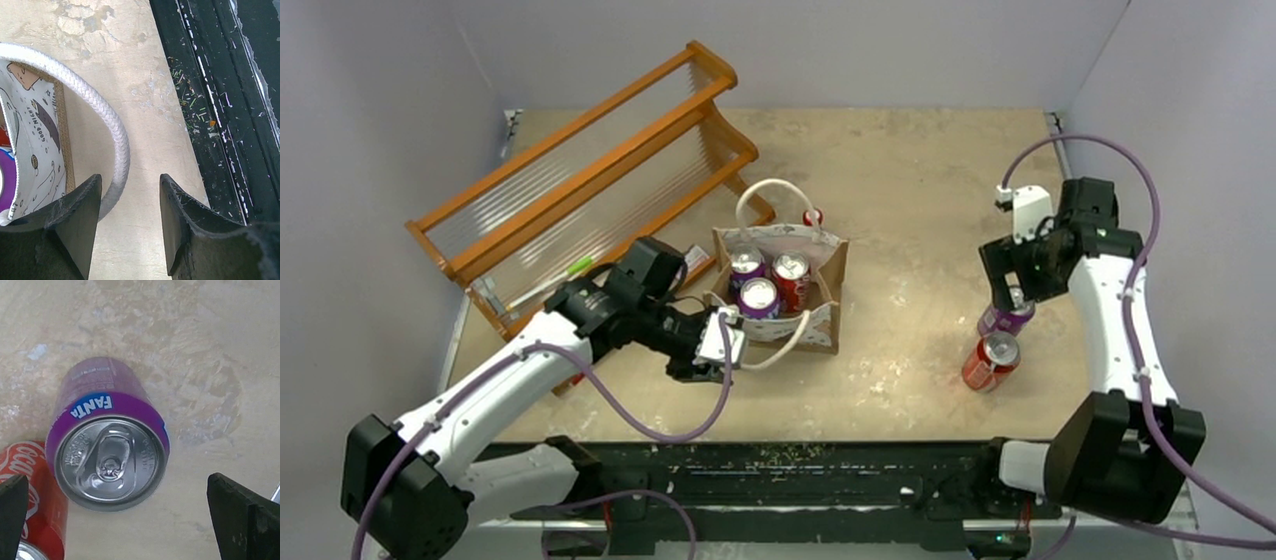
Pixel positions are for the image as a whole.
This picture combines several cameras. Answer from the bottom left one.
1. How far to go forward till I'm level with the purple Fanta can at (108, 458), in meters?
Looks like 0.010 meters.
